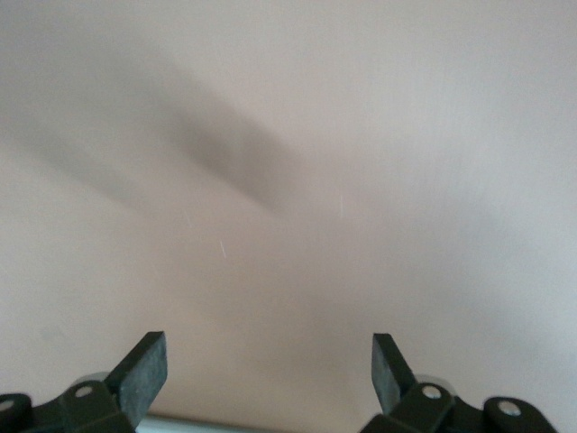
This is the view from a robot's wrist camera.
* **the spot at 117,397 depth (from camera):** 4 inches
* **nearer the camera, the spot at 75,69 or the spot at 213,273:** the spot at 75,69
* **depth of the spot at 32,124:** 9 inches
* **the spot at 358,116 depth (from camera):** 9 inches
